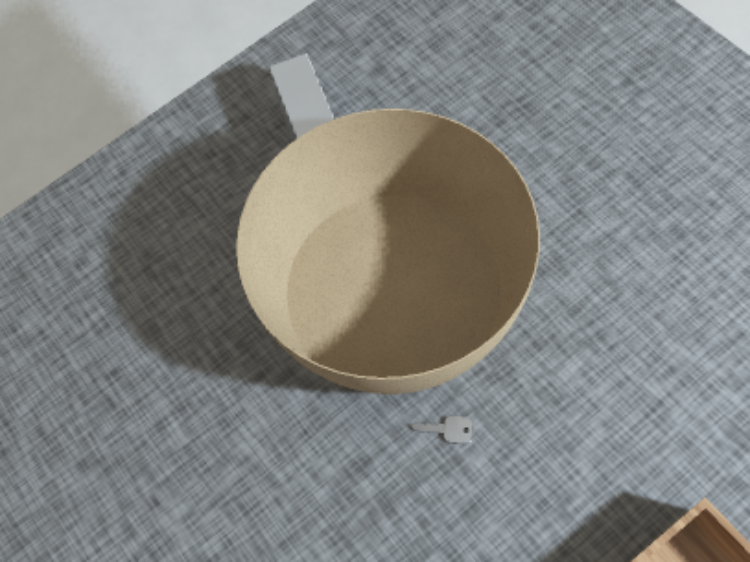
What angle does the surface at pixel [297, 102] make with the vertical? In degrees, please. approx. 90 degrees
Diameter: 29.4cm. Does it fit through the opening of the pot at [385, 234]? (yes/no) no
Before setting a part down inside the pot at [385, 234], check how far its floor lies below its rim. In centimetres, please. approx. 9.1cm
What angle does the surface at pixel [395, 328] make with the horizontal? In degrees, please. approx. 0 degrees
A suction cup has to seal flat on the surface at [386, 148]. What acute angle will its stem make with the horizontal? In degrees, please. approx. 12 degrees
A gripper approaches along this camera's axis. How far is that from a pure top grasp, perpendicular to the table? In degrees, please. approx. 25 degrees
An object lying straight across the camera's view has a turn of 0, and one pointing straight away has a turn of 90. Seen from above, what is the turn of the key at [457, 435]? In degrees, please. approx. 6 degrees
